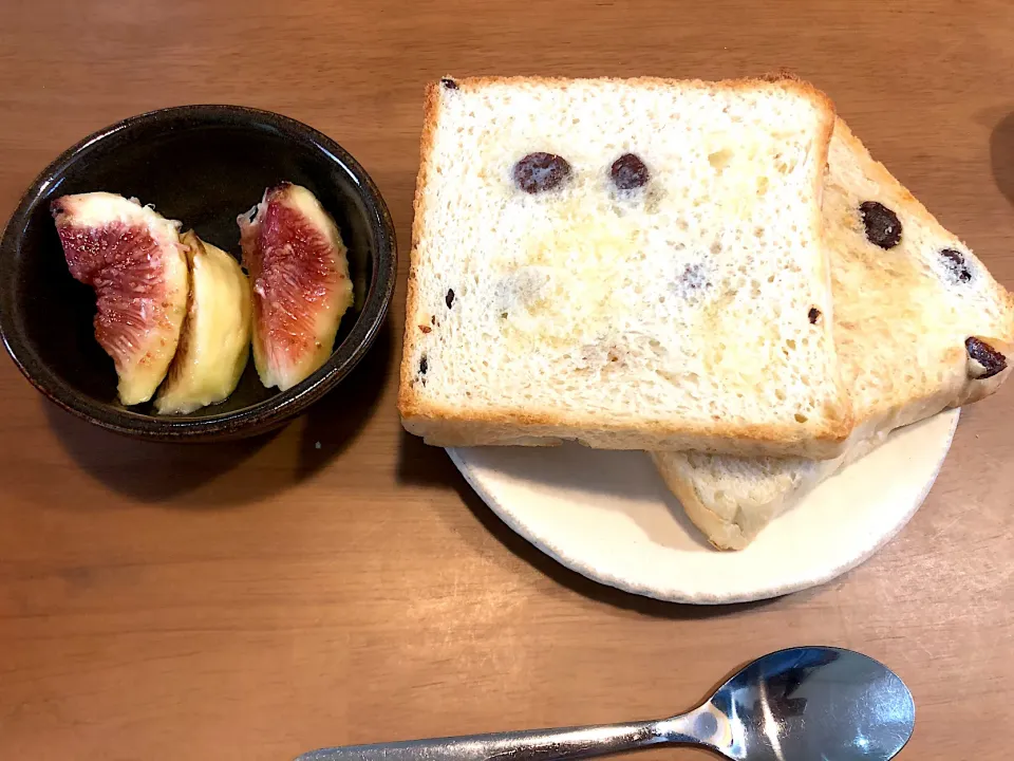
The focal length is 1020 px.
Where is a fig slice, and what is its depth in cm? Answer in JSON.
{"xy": [128, 283], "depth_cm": 30.2}
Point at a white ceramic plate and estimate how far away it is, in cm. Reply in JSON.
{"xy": [672, 550], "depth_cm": 29.9}
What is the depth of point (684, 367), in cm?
30.0
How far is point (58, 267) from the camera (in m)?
0.308
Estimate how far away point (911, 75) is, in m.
0.409
